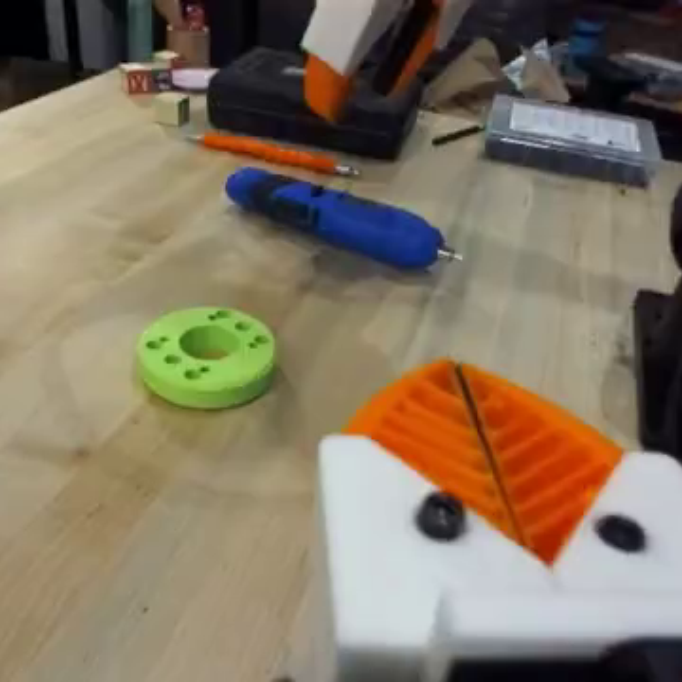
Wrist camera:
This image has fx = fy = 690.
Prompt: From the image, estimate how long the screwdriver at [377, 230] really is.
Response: 22.2 centimetres

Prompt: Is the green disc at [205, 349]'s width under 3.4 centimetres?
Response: no

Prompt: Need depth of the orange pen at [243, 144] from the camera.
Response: 75.9 centimetres

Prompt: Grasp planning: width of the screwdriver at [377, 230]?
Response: 4.3 centimetres

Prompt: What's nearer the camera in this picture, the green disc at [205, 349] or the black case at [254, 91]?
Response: the green disc

